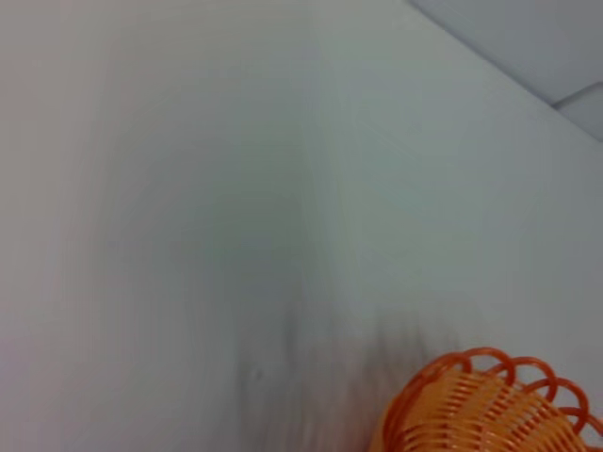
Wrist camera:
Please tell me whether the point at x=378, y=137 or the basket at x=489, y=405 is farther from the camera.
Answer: the point at x=378, y=137
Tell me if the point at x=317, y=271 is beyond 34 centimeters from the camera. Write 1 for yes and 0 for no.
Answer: 0
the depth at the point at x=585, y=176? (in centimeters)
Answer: 49.4 centimeters
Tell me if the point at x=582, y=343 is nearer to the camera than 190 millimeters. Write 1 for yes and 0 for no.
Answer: 0
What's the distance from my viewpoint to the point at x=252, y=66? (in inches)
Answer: 10.1 inches
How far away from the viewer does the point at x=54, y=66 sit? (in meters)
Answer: 0.191 meters
